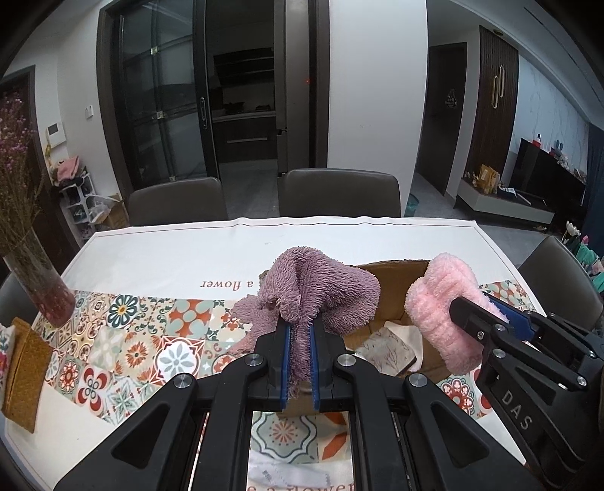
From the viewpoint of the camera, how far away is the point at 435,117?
2442 mm

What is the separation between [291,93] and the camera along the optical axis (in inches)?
48.86

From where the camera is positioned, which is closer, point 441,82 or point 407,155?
point 407,155

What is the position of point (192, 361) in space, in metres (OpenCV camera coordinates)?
(-0.181, 0.178, 0.337)

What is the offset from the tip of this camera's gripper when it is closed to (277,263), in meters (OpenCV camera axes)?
(-0.011, -0.031, -0.010)

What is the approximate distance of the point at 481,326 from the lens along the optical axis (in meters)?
0.096

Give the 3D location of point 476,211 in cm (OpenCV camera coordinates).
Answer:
(190.8, -49.2, 192.4)

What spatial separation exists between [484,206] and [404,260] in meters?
2.473

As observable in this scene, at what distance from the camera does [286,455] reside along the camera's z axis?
0.229 meters

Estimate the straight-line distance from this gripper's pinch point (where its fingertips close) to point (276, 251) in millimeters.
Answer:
433

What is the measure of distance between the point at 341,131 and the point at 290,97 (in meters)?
0.428

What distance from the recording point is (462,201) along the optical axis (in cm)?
216.6

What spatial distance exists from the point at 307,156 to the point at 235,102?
2.462m

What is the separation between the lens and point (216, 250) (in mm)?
562

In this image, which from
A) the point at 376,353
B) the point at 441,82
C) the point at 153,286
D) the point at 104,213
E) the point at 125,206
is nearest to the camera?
the point at 376,353

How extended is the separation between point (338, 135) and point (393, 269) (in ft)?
3.959

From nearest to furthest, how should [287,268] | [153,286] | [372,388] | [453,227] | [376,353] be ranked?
[372,388] → [287,268] → [376,353] → [153,286] → [453,227]

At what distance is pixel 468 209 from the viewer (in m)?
2.081

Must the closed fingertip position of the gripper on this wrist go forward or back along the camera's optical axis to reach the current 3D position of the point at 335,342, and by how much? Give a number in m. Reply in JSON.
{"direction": "back", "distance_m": 0.036}

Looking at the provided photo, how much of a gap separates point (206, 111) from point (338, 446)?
1652mm

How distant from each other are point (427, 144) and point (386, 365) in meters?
3.616

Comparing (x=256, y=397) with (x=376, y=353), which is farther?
(x=376, y=353)

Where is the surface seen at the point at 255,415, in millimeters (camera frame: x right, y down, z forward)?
(-63, 228, 276)

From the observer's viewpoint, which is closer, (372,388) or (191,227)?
(372,388)

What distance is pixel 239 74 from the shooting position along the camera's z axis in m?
2.571

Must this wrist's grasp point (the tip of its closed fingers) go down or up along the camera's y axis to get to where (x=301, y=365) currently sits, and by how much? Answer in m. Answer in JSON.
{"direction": "down", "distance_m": 0.021}

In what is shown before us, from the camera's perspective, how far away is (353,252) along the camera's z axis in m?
0.552
